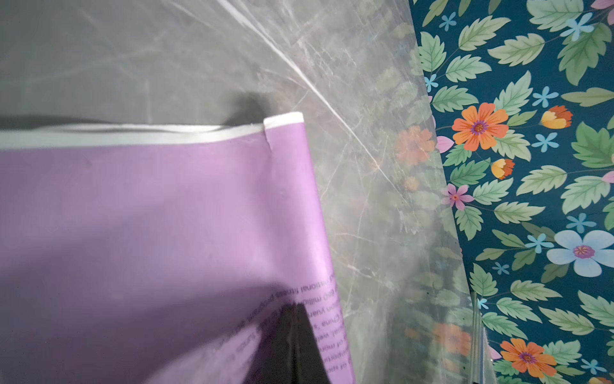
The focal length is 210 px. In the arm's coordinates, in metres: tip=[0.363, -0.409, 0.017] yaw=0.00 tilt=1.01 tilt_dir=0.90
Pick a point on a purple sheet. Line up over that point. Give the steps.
Purple sheet: pixel (161, 245)
Spot straight below the gripper: (287, 311)
Offset right in the picture ≈ -0.056 m
Offset up in the picture ≈ 0.027 m
Picture right, in the arm's axes = (cos(yaw), sin(yaw)) = (cos(0.00), sin(0.00)) = (1.000, 0.000)
Picture up, in the arm's axes = (-sin(yaw), cos(yaw)) = (0.000, 1.000)
Move = offset right × picture right + offset up × picture up = -0.056 × (1.000, 0.000) + 0.027 × (0.000, 1.000) = (-0.056, 0.027) m
Target = tip + move = (0.363, -0.409) + (-0.056, 0.027) = (0.307, -0.382) m
Distance to move = √((-0.056)² + 0.027²) = 0.062 m
Lined up before moving (within 0.02 m)? 0.062 ≥ 0.02, so no
